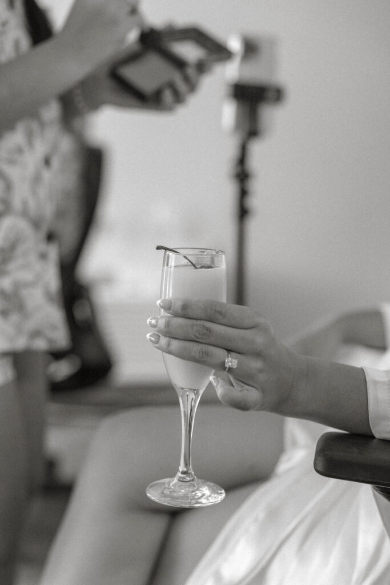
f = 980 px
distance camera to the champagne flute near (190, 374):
0.75 m.
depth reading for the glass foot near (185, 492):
0.75 m.
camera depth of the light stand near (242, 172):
1.66 m.
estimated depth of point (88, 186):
1.65 m.
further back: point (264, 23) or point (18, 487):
Point (264, 23).
